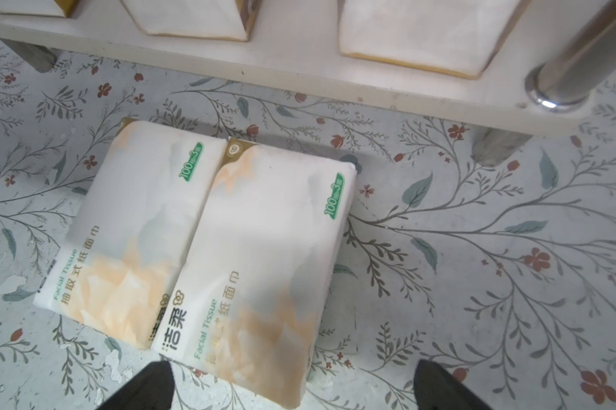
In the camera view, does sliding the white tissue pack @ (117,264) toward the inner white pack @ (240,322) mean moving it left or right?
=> right
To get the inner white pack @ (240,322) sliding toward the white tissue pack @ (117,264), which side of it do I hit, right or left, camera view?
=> right
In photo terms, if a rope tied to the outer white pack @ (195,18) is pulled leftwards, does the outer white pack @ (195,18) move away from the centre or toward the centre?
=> away from the centre
